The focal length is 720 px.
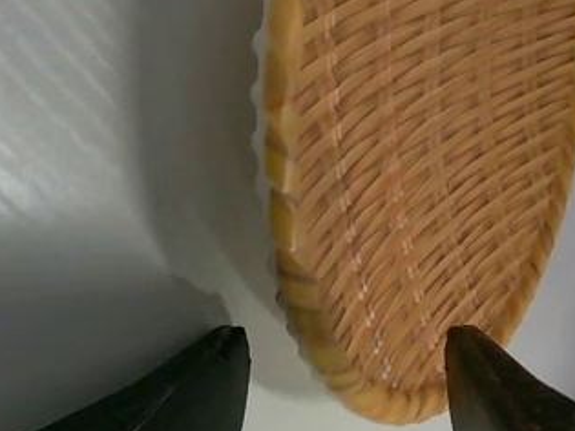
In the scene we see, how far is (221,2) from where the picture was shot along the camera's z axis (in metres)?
0.14

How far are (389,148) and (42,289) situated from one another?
3.35 inches

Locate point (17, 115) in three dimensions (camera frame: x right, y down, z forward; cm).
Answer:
(-3.9, -1.4, 10.9)

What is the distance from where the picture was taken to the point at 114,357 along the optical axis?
0.13 meters

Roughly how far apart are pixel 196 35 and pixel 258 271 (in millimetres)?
51

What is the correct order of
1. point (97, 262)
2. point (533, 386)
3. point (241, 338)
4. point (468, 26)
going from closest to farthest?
point (533, 386), point (97, 262), point (241, 338), point (468, 26)

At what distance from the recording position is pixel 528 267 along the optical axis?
23.4 centimetres

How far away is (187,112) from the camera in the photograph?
0.441ft

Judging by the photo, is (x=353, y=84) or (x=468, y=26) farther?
(x=468, y=26)

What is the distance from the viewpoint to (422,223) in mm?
186

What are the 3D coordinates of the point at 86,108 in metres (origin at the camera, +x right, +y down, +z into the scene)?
(-0.031, -0.017, 0.117)

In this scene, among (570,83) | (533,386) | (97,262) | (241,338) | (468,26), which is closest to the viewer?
(533,386)

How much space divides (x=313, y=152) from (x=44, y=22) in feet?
0.17

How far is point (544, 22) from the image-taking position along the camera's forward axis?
0.727 ft

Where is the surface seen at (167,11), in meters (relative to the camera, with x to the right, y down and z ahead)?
(-0.020, -0.035, 0.127)

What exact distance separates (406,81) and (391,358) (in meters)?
0.07

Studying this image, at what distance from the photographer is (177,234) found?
0.14 metres

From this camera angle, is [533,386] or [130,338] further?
[130,338]

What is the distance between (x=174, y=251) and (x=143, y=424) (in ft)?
0.16

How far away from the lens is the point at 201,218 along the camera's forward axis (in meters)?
0.14

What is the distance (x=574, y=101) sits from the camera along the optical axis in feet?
0.79

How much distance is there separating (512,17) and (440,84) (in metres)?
0.04

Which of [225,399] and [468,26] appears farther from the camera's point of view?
[468,26]
